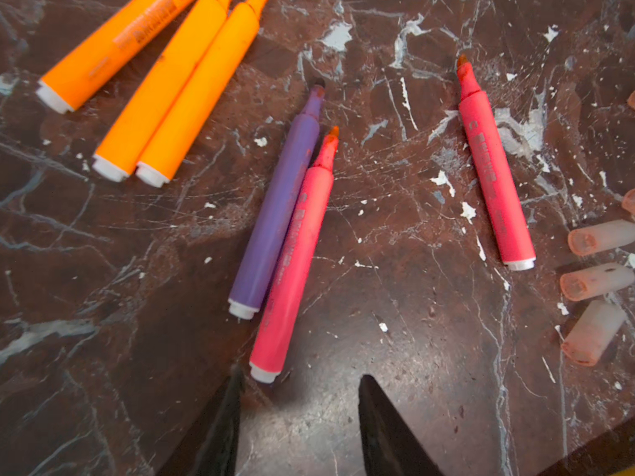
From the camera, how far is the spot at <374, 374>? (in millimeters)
150 mm.
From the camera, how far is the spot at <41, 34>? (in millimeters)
128 mm.
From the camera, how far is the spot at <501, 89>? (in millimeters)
189 mm.
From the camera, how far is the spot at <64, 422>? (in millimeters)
116 mm.
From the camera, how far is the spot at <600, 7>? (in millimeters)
218 mm.
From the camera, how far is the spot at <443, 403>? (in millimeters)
157 mm.
